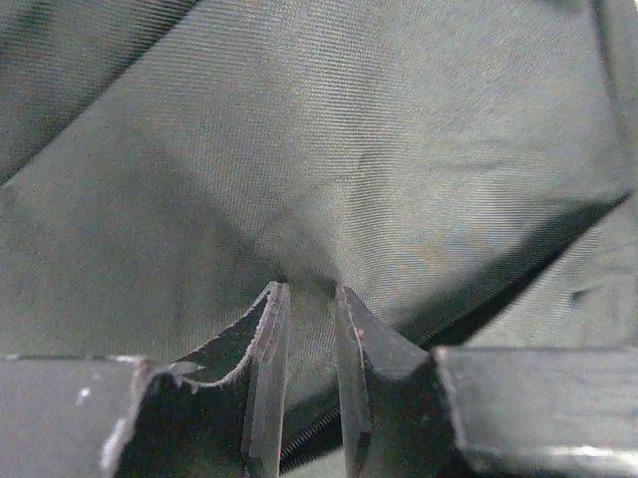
Which is nearer to us in this shot, point (x=449, y=28) or point (x=605, y=116)?
Point (x=449, y=28)
camera to point (x=78, y=53) longer than camera to point (x=369, y=281)? Answer yes or no.
No
Point (x=162, y=70) or point (x=25, y=435): which one is nearer the camera?
Point (x=25, y=435)
Tell me how far into the scene point (x=422, y=88) sits, measured from the camera. (in millimeters) No need to be exact.
137 mm
I'm wondering how far point (x=162, y=70) is from point (x=369, y=281). (in millimeters) No need to be exact.
100 mm
